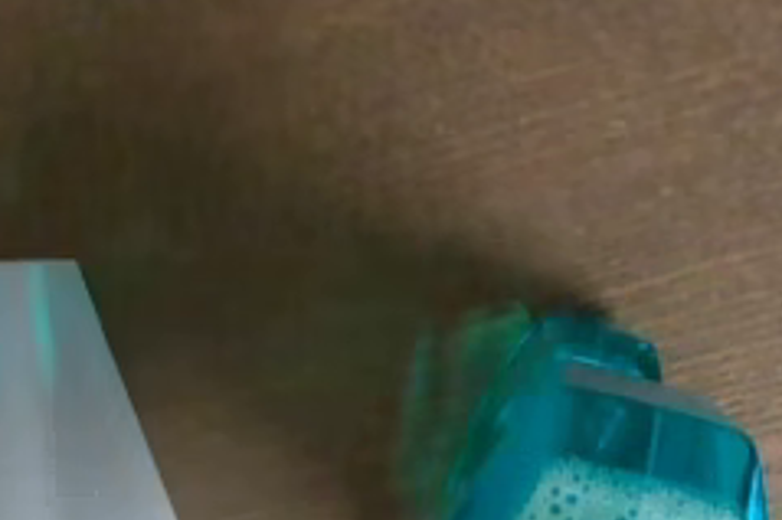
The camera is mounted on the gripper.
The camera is 9.0 inches above the table.
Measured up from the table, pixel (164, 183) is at 0.0 inches.
